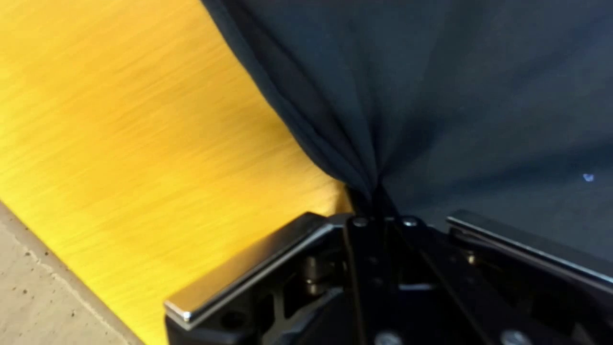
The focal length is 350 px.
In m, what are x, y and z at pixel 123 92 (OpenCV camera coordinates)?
(-0.086, -0.038, 0.165)

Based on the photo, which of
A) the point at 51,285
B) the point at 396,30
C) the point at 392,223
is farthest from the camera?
the point at 51,285

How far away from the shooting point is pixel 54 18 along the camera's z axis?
0.497 ft

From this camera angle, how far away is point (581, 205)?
0.580 feet

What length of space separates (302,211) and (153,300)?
113 mm

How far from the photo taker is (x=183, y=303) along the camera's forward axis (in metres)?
0.088

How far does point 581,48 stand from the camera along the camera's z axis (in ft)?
0.494

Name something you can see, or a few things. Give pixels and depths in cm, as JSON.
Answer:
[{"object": "grained yellow table", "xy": [158, 158], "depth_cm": 17.9}]

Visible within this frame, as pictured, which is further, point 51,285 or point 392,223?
point 51,285

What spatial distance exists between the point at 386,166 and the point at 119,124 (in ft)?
0.431

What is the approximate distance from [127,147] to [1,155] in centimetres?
6.5

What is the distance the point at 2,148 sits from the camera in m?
0.178

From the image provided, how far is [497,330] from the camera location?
0.070 m

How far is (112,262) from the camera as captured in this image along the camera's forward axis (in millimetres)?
208

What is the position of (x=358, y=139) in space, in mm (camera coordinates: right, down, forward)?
(23, -16, 160)

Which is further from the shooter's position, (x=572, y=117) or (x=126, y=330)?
(x=126, y=330)

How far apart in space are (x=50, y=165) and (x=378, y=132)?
168 mm

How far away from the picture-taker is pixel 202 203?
0.624ft
